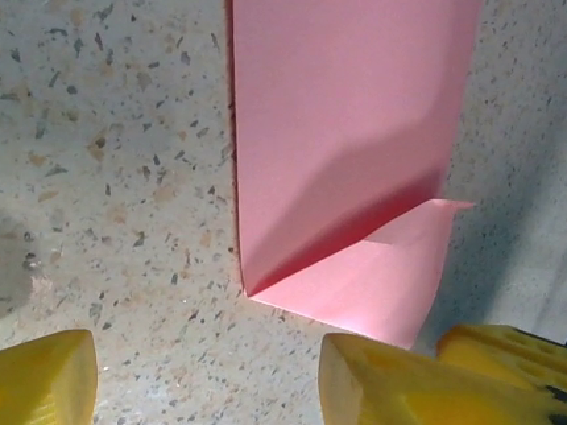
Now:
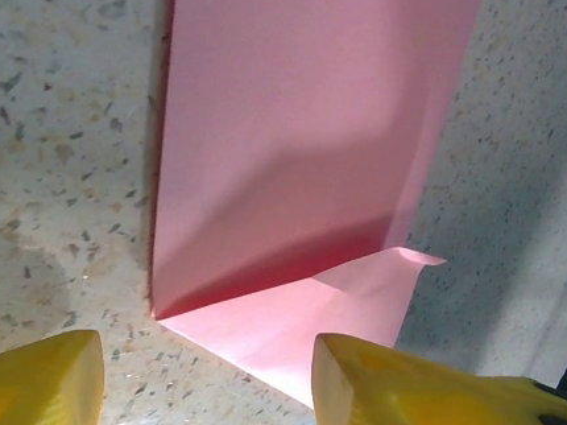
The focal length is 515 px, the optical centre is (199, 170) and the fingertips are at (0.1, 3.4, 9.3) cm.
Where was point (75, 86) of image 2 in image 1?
[155, 19]
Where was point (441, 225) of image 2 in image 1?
[451, 183]
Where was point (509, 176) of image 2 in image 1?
[512, 139]
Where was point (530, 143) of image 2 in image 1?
[531, 109]
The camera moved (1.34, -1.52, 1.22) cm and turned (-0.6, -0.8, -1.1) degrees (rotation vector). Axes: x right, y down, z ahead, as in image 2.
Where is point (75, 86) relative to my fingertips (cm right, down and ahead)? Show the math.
Match in image 1: (155, 19)
Lens distortion: small
Corrected for the turn = (155, 19) rotated by (0.6, 0.8, 1.1) degrees = (165, 13)
Parallax in x = 165 - 75 = 90 px
Pixels from centre = 165 - 199 = -34 px
Depth = (focal length × move right - pixels from centre × move ahead) / parallax = (515 × 1.34 - (-34) × 1.22) / 90 = (690.1 - (-41.48)) / 90 = 731.58 / 90 = 8.1 cm
Right of the camera = (x - centre x) × depth / focal length = (75 - 199) × 8.1 / 515 = -2.0 cm
Down from the camera = (y - centre y) × depth / focal length = (86 - 170) × 8.1 / 515 = -1.3 cm
From the fingertips = (right, down, depth) - fingertips = (-2.0, -1.3, 8.1) - (0.1, 3.4, 9.3) = (-2.1, -4.7, -1.2) cm
If I closed now, would that point be between the fingertips? no
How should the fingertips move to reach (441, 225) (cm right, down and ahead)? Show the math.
Match in image 1: (451, 183)
Lens distortion: small
Corrected for the turn = (451, 183) rotated by (0.6, 0.8, 1.1) degrees = (460, 183)
Parallax in y = 183 - 225 = -42 px
Pixels from centre = 183 - 170 = 13 px
Depth = (focal length × move down - pixels from centre × move ahead) / parallax = (515 × (-1.52) - 13 × 1.22) / (-42) = (-782.8 - 15.86) / (-42) = -798.66 / (-42) = 19.0 cm
Right of the camera = (x - centre x) × depth / focal length = (441 - 199) × 19.0 / 515 = 8.9 cm
Down from the camera = (y - centre y) × depth / focal length = (225 - 170) × 19.0 / 515 = 2.0 cm
From the fingertips = (right, down, depth) - fingertips = (8.9, 2.0, 19.0) - (0.1, 3.4, 9.3) = (8.8, -1.4, 9.7) cm
If I closed now, would that point be between the fingertips? no
